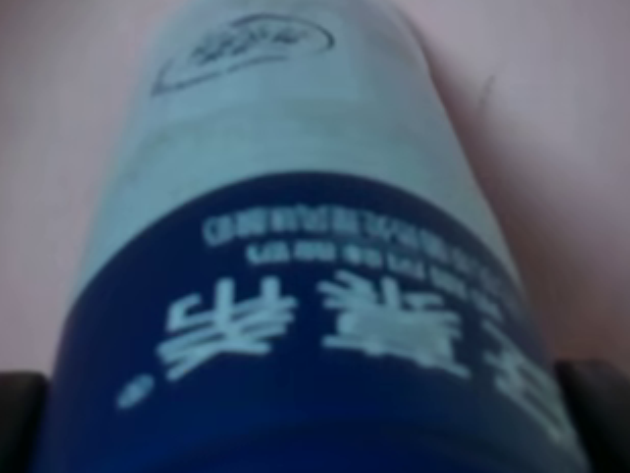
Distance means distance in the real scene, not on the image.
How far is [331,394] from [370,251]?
0.020 m

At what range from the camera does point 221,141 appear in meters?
0.121

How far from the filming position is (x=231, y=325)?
0.307 feet

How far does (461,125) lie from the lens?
0.686 ft

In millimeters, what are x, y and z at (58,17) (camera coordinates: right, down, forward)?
(-45, -38, 212)

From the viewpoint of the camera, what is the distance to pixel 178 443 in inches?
3.30

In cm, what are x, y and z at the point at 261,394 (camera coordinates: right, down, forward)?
(-0.4, 1.1, 8.6)

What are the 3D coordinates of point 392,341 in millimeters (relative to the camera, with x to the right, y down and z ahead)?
(6, 8, 92)

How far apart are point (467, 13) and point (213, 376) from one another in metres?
0.126

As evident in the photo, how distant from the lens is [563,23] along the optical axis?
0.192 m

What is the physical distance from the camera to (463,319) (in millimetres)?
100

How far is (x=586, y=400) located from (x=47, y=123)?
136mm

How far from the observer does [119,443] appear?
8.7cm

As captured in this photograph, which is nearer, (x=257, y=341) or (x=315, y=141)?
(x=257, y=341)

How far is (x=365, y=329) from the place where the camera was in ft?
0.306

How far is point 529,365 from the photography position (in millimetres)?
101

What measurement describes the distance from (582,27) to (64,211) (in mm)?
97

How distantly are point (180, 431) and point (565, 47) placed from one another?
12.6cm
